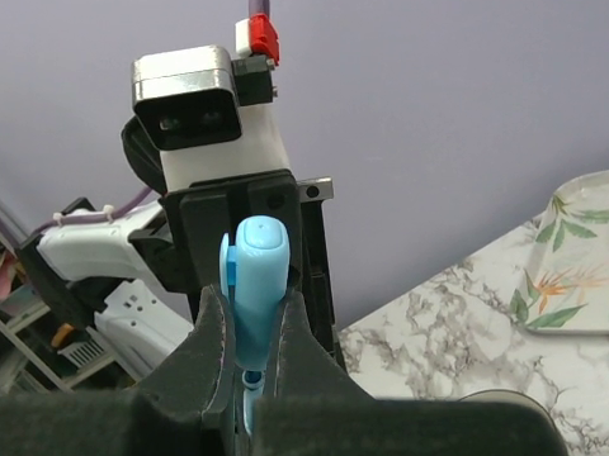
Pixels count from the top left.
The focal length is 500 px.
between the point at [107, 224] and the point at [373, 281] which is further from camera The point at [373, 281]
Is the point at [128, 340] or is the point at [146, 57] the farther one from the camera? The point at [128, 340]
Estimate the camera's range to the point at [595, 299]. 57.2 cm
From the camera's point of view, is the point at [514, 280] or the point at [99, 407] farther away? The point at [514, 280]
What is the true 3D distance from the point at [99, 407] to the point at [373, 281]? 80.1 cm
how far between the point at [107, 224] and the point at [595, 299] 53.0 cm
